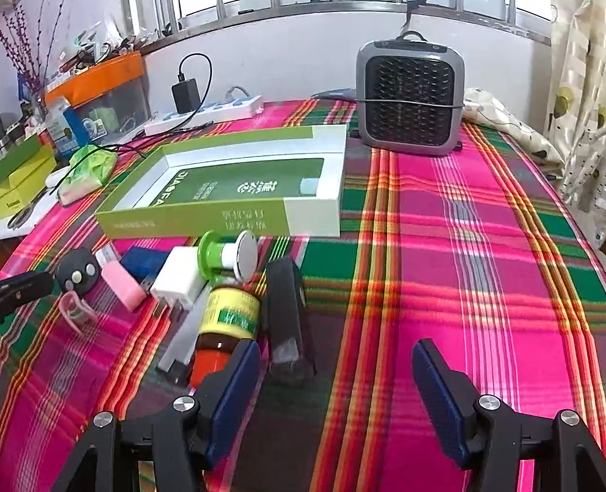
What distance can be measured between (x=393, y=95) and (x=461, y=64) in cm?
8.3

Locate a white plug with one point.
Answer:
(179, 279)

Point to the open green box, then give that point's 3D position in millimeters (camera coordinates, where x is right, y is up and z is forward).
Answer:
(240, 188), at (-64, 58, 289)

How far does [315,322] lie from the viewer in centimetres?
16.5

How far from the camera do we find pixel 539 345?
12.5cm

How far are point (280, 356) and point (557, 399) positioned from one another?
0.502 feet

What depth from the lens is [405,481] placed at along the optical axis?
3.66 inches

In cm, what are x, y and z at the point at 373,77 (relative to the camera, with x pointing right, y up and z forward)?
(6.8, 17.9, 26.9)

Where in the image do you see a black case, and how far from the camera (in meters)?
(288, 313), 0.142 meters

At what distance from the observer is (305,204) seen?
0.203 m

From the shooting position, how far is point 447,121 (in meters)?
0.266

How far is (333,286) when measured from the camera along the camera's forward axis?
18.3 cm

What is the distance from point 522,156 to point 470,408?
1.292 ft

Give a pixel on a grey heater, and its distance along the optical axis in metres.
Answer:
[410,96], 0.265 metres

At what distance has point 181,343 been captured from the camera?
0.509 ft

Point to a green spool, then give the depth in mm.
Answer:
(225, 255), 185 mm

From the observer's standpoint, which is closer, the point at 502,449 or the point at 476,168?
the point at 502,449

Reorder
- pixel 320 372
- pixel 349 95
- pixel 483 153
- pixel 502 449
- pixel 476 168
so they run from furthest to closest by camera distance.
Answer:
pixel 349 95, pixel 483 153, pixel 476 168, pixel 320 372, pixel 502 449

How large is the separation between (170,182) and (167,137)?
0.806 feet

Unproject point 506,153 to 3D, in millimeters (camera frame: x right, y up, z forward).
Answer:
(270, 133, 317)

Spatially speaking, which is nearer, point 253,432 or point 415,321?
point 253,432

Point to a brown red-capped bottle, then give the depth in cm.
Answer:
(226, 327), 13.5 cm

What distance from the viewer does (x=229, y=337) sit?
5.21 inches
